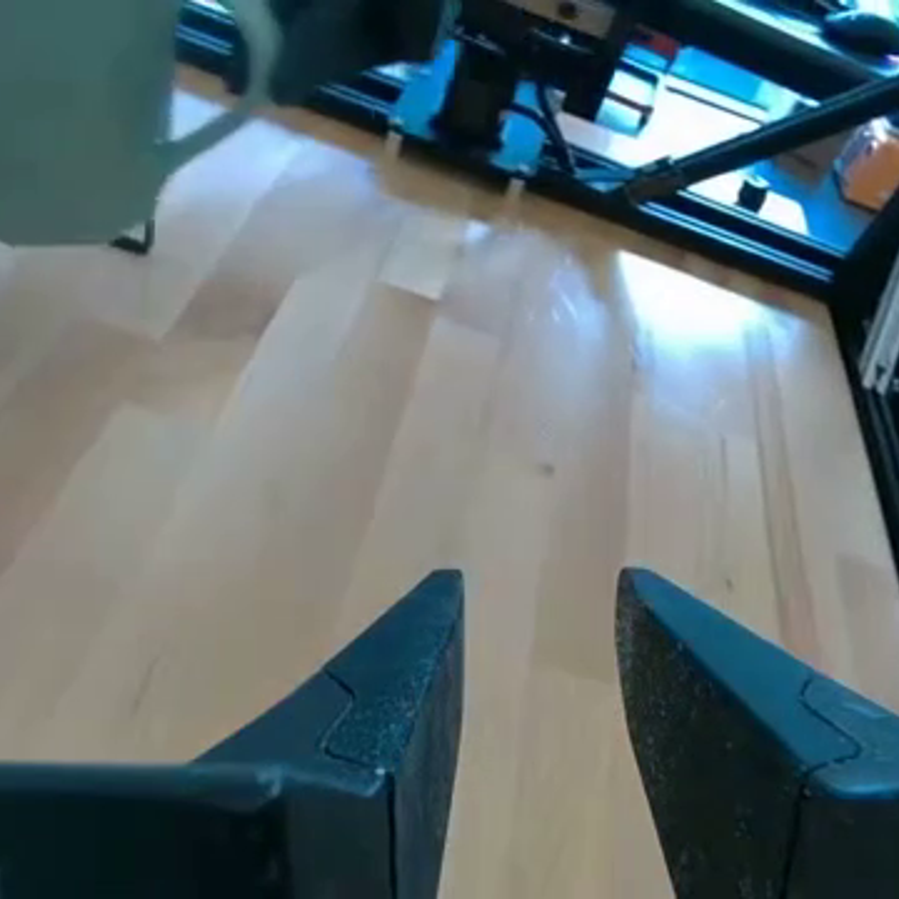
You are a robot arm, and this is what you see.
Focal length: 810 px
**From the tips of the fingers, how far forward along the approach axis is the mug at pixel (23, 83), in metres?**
Approx. 0.13 metres.

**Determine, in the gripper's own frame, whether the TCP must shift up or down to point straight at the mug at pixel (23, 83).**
The gripper should go up.

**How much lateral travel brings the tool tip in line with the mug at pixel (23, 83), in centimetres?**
Maybe 12 centimetres to the left.

